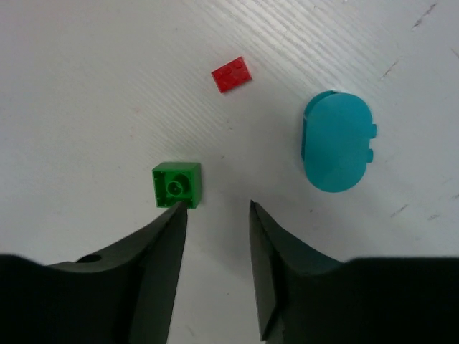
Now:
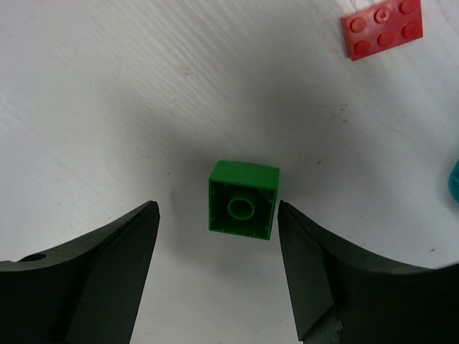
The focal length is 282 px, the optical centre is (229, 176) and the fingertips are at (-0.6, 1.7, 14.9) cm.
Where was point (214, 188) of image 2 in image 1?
[157, 176]
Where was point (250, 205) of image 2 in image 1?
[179, 184]
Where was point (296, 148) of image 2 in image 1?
[207, 149]
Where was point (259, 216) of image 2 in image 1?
[186, 192]
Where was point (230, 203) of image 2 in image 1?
[167, 186]
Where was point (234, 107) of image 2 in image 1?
[167, 128]
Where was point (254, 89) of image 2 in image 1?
[176, 116]
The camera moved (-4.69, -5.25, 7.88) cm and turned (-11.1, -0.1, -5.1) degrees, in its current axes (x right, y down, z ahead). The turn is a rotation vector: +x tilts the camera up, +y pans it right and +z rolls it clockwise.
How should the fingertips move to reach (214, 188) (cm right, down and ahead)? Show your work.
Match in image 1: (157, 176)
Lens distortion: small
Corrected for the turn = (157, 176) rotated by (11.1, 0.1, 5.1) degrees = (159, 114)
Parallax in y = 114 - 188 = -74 px
Pixels from centre = 114 - 176 = -62 px
Depth = (focal length · move down - pixels from centre · move ahead) / parallax = (282 · (-5.25) - (-62) · 7.88) / (-74) = (-1480.5 - (-488.56)) / (-74) = -991.94 / (-74) = 13.4 cm
Right of the camera = (x - centre x) · depth / focal length = (214 - 229) · 13.4 / 282 = -0.7 cm
Down from the camera = (y - centre y) · depth / focal length = (188 - 176) · 13.4 / 282 = 0.6 cm
From the fingertips = (right, down, depth) - fingertips = (-0.7, 0.6, 13.4) - (-0.6, 1.7, 14.9) = (-0.1, -1.1, -1.5) cm
Is that point where the fingertips would close? no
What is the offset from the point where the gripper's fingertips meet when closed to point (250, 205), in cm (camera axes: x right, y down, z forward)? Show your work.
Match in image 1: (179, 184)
Lens distortion: small
Corrected for the turn = (179, 184) rotated by (11.1, 0.1, 5.1) degrees = (181, 124)
Parallax in y = 124 - 205 = -81 px
Pixels from centre = 124 - 176 = -52 px
Depth = (focal length · move down - pixels from centre · move ahead) / parallax = (282 · (-5.25) - (-52) · 7.88) / (-81) = (-1480.5 - (-409.76)) / (-81) = -1070.74 / (-81) = 13.2 cm
Right of the camera = (x - centre x) · depth / focal length = (250 - 229) · 13.2 / 282 = 1.0 cm
Down from the camera = (y - centre y) · depth / focal length = (205 - 176) · 13.2 / 282 = 1.4 cm
From the fingertips = (right, down, depth) - fingertips = (1.0, 1.4, 13.2) - (-0.6, 1.7, 14.9) = (1.6, -0.3, -1.7) cm
Is that point where the fingertips would close? maybe
